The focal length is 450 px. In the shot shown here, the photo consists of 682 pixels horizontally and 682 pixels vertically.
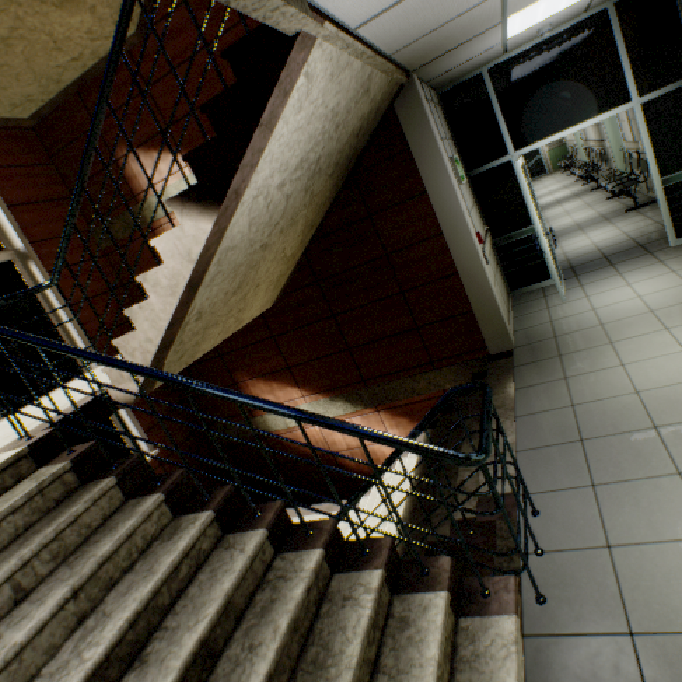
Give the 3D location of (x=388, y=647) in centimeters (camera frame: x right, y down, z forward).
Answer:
(23, 145, 221)

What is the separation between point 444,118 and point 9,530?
6519 mm

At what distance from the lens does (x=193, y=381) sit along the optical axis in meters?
2.49

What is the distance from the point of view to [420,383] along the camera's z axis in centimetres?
589

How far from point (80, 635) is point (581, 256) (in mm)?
7788

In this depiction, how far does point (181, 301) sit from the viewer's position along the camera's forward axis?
3.27m

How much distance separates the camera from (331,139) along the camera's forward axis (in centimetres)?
369

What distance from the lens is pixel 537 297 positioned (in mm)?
6466

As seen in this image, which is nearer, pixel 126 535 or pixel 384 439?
pixel 384 439

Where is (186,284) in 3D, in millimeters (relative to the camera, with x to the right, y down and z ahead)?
(-1058, -401, 3153)

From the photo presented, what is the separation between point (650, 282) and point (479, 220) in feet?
7.63

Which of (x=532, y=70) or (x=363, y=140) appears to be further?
(x=532, y=70)

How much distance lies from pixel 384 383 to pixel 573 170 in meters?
12.5

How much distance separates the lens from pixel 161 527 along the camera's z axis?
9.00 feet

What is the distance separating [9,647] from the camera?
2.01 m

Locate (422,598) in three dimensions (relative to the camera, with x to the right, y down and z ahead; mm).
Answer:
(425, 1311, 2366)

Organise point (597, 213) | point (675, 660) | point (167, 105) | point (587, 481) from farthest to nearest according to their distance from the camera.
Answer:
point (597, 213), point (167, 105), point (587, 481), point (675, 660)

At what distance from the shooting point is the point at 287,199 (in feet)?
12.3

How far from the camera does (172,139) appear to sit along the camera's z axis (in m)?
5.68

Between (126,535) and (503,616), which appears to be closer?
(503,616)

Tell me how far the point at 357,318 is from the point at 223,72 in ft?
10.9

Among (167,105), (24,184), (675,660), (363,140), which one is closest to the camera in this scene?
(675,660)

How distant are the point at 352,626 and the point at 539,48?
672 cm
